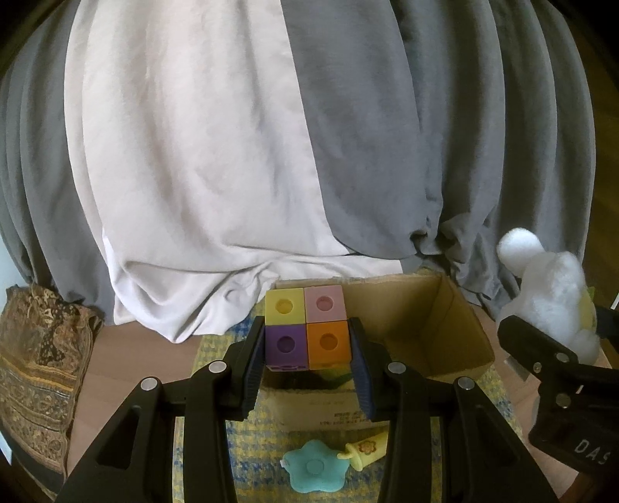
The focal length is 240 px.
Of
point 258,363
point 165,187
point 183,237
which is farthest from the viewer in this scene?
point 183,237

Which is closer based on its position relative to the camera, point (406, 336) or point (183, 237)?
point (183, 237)

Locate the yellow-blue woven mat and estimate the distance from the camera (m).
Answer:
(248,457), 0.231 m

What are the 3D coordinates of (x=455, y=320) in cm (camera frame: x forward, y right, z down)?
(25.9, 19.0, 7.4)

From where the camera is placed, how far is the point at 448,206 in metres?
0.41

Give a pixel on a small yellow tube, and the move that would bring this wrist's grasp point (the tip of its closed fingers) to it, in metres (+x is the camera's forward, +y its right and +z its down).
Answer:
(366, 455), offset (0.073, 0.068, 0.187)

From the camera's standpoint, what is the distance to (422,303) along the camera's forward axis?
0.31m

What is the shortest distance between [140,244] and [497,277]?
689 mm

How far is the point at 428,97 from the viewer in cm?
27.0

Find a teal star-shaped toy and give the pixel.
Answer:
[315, 470]

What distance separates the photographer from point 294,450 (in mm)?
225

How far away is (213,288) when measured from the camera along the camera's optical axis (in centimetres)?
41.7

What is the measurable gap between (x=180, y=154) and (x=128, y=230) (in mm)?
138

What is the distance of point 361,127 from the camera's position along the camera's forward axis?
30.7 cm

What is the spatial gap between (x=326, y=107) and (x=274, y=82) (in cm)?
9.5

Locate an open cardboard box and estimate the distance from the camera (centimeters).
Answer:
(437,329), 30.5 centimeters

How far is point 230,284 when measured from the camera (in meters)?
0.45

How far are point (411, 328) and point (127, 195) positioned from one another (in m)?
0.46

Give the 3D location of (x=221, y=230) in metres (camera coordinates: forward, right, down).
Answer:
(0.386, -0.147, -0.055)

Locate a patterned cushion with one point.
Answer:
[39, 372]

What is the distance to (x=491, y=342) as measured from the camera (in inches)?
13.53

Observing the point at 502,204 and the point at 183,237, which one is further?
the point at 502,204
